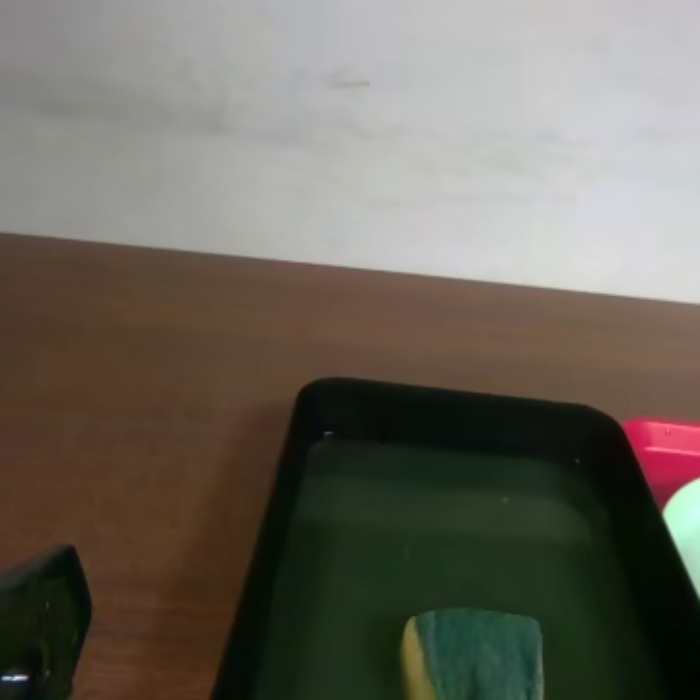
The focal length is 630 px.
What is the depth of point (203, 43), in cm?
52.1
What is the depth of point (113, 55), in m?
0.524
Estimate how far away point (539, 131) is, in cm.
56.0
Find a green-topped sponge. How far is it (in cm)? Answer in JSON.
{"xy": [471, 650], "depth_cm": 24.1}
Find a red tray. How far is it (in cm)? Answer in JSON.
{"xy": [683, 450], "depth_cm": 41.4}
